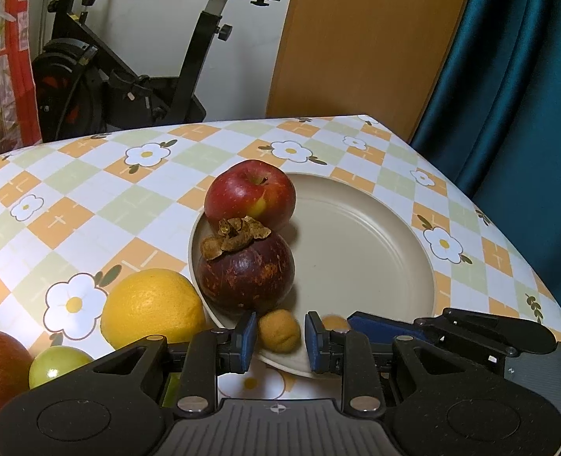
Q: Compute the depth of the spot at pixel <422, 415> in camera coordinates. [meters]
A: About 0.049 m.
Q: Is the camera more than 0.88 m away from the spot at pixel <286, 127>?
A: No.
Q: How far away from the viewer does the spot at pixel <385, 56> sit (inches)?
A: About 18.0 in.
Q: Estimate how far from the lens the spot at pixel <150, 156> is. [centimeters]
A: About 30.9 cm.
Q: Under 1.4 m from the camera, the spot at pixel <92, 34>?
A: Yes.
